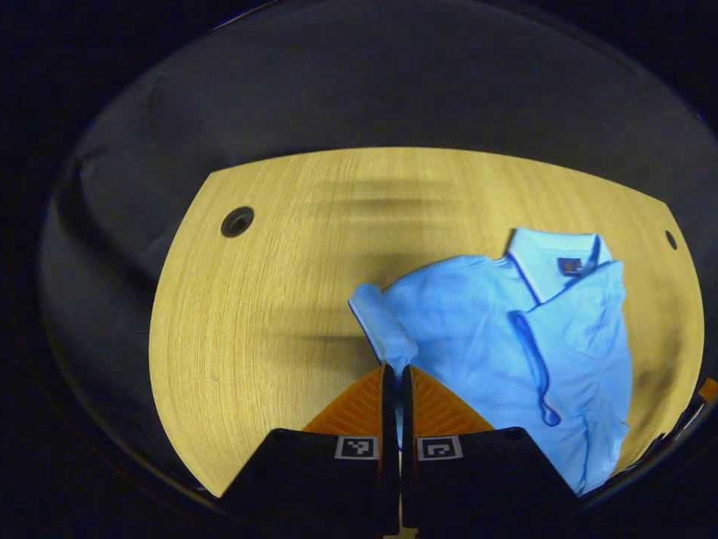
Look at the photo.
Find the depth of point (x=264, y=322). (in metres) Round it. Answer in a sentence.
Point (x=264, y=322) lies at roughly 0.26 metres from the camera.

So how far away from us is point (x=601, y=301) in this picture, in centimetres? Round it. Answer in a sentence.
Point (x=601, y=301) is at a depth of 18 centimetres.

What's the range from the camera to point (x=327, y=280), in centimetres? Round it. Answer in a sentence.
Measured from the camera, point (x=327, y=280) is 27 centimetres away.

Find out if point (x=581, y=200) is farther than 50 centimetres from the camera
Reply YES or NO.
NO

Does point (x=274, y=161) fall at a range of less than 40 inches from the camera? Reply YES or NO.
YES

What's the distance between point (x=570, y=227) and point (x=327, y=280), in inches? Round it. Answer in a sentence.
Point (x=570, y=227) and point (x=327, y=280) are 14 inches apart.

